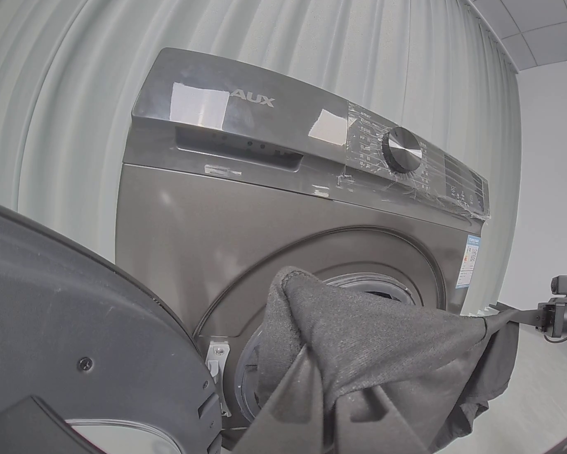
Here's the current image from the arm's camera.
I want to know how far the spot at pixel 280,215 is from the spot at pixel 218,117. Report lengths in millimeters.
Approximately 109 mm

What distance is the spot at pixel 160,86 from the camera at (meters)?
Approximately 0.165 m

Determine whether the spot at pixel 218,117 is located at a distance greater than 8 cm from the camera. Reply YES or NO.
YES

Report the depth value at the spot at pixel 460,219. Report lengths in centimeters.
Approximately 29.6 cm

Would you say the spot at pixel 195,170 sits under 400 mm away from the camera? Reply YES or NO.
YES

